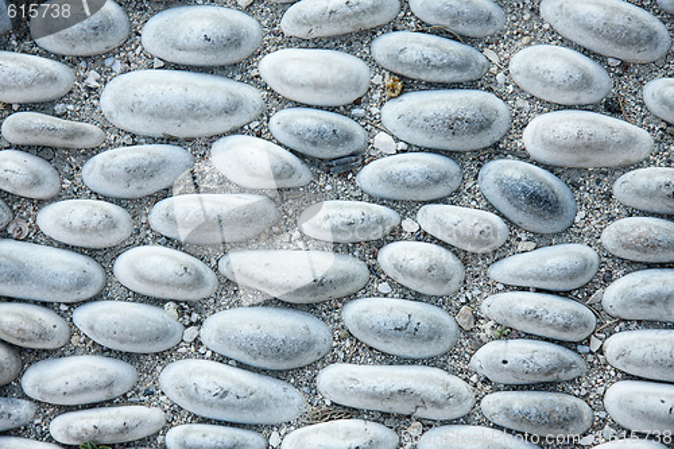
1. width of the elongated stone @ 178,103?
It measures about 40 mm.
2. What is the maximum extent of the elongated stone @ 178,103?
I'd say 100 mm.
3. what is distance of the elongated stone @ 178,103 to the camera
538 mm.
